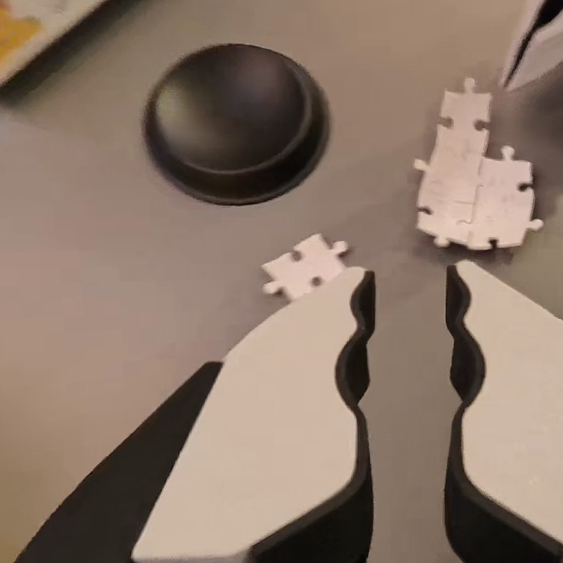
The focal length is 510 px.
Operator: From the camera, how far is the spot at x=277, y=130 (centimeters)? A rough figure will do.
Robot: Roughly 26 centimeters.
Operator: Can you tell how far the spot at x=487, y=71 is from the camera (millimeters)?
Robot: Its depth is about 269 millimeters.
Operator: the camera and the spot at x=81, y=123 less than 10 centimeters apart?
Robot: No
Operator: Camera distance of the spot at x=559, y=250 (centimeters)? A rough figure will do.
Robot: Around 23 centimeters.
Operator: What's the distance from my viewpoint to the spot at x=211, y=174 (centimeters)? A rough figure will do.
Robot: The depth is 26 centimeters.
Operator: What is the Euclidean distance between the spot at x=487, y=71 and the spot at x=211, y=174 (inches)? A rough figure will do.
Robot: Looks like 6 inches.
